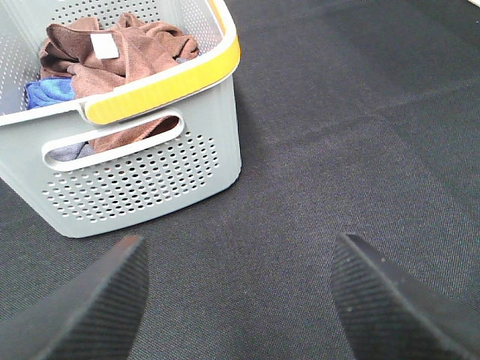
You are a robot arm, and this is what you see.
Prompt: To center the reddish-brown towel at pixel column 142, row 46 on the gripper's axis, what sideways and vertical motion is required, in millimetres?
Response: 124 mm left / 41 mm up

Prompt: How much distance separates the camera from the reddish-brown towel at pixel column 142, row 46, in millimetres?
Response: approximately 507 mm

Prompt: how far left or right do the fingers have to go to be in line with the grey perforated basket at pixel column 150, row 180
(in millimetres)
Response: 86 mm left

